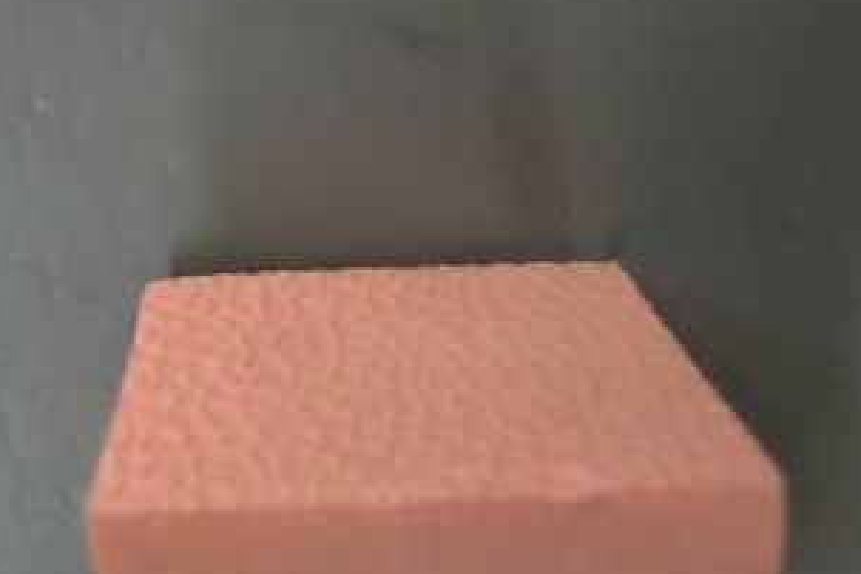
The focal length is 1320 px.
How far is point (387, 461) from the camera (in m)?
0.119
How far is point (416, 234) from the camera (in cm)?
17.6
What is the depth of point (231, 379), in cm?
13.7
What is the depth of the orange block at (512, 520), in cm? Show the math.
Real size ≈ 6.0 cm
Edges: (89, 520), (782, 520)
Size in the image = 782 - 89 = 693 px
Distance from the camera = focal length × real size / size in the image = 1320 × 6.0 / 693 = 11.4 cm
